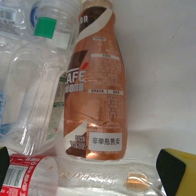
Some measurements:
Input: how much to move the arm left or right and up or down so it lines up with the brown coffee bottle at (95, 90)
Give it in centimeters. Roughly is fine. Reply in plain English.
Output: 1 cm to the right and 2 cm up, then it's aligned.
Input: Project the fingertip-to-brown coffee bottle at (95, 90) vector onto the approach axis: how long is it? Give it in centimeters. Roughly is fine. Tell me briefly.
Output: Estimated 5 cm.
